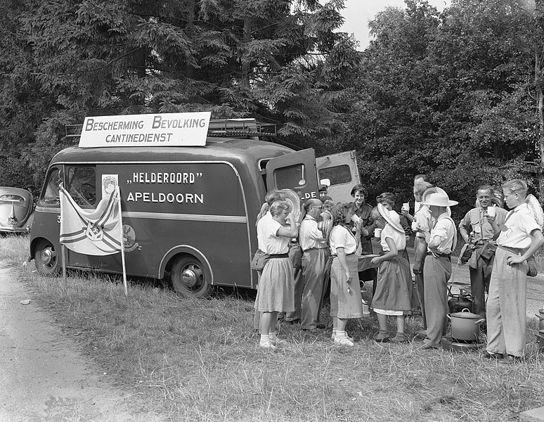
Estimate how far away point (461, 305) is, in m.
7.293
